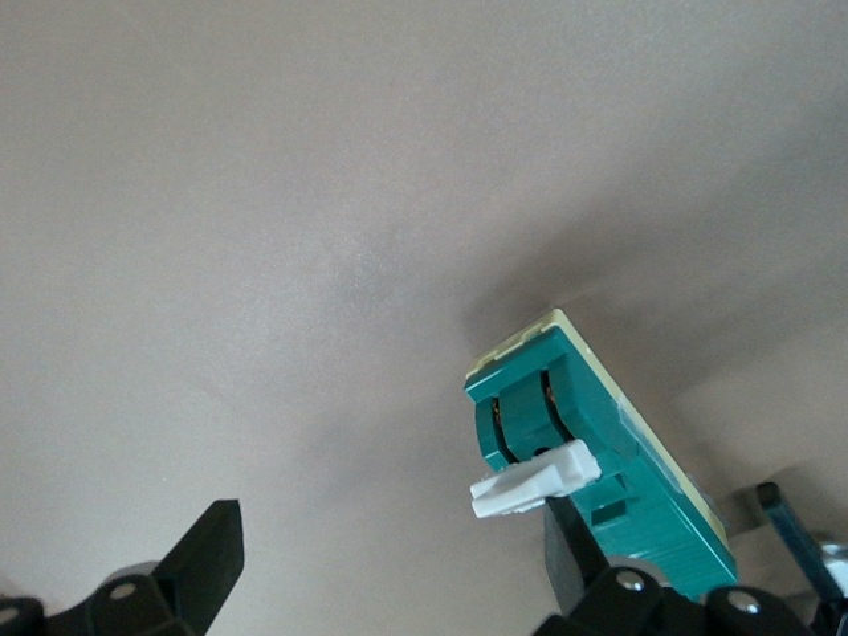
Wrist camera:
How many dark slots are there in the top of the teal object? There are two dark slots.
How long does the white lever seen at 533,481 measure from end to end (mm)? about 41 millimeters
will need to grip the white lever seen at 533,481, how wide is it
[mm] about 13 millimeters
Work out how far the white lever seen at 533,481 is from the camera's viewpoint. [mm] about 154 millimeters
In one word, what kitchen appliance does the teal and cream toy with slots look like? Toaster
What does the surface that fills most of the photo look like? Plain, smooth and greyish-beige
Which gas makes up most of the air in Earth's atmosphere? Nitrogen
